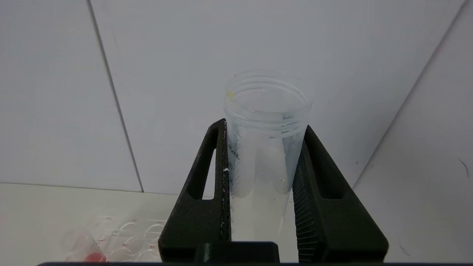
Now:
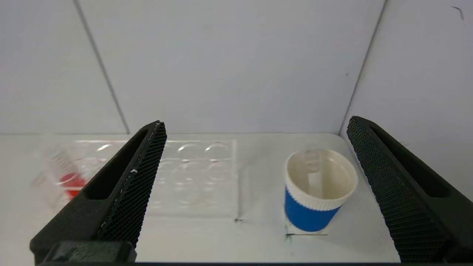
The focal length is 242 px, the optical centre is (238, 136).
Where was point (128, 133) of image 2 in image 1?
[142, 191]
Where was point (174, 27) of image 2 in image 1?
[201, 117]
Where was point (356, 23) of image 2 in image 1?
[370, 126]
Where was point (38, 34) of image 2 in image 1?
[71, 112]
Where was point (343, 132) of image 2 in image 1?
hidden
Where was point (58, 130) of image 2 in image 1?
[73, 185]
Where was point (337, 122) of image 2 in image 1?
hidden
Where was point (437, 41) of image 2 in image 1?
[445, 179]
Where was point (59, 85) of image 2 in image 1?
[82, 151]
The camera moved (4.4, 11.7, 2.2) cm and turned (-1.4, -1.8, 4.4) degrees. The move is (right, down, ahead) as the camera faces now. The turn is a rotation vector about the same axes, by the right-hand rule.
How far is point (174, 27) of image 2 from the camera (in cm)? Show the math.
In image 1: (201, 117)
Lens distortion: small
Corrected for the turn = (201, 117) rotated by (1.4, 1.8, -4.4) degrees = (207, 114)
Disparity in y = 114 − 27 = 87 px
Pixels from centre = 114 − 136 = -22 px
Depth = (focal length × move down − pixels from centre × move ahead) ÷ disparity = (242 × 11.7 − (-22) × 2.2) ÷ 87 = (2831.4 − (-48.4)) ÷ 87 = 2879.8 ÷ 87 = 33.1 cm
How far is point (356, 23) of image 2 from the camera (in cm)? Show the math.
In image 1: (370, 126)
Lens distortion: small
Corrected for the turn = (370, 126) rotated by (1.4, 1.8, -4.4) degrees = (379, 109)
Disparity in y = 109 − 23 = 86 px
Pixels from centre = 109 − 136 = -27 px
Depth = (focal length × move down − pixels from centre × move ahead) ÷ disparity = (242 × 11.7 − (-27) × 2.2) ÷ 86 = (2831.4 − (-59.4)) ÷ 86 = 2890.8 ÷ 86 = 33.6 cm
